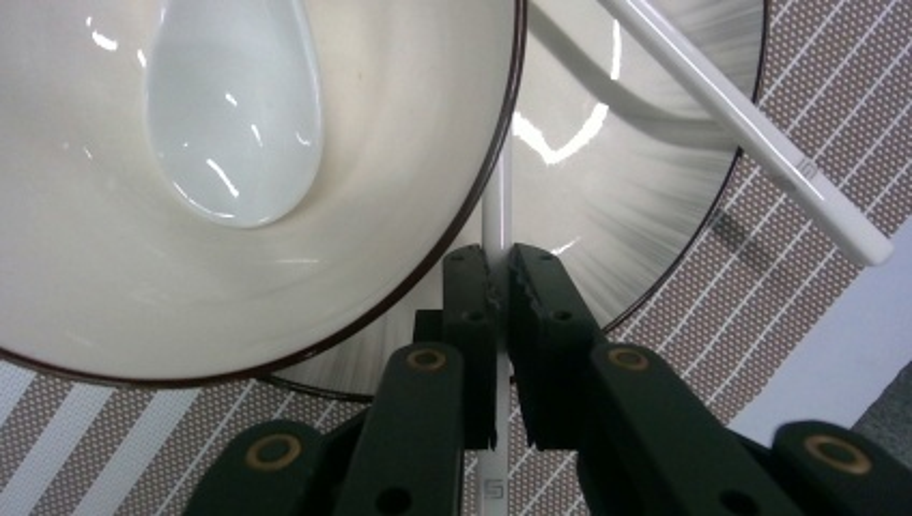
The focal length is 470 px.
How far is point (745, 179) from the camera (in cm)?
14.8
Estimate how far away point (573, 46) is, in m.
0.133
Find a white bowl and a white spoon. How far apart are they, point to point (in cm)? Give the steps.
White bowl: at (355, 162), depth ≈ 13.9 cm
White spoon: at (231, 110), depth ≈ 12.9 cm
Difference across the image ≈ 3.5 cm
Depth difference = 13.9 - 12.9 = 1.0 cm
Total distance = sqrt(difference across the image^2 + depth difference^2) = sqrt(3.5^2 + 1.0^2) = 3.6 cm
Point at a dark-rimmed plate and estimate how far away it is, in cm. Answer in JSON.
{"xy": [633, 194], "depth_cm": 13.3}
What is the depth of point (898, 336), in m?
0.158
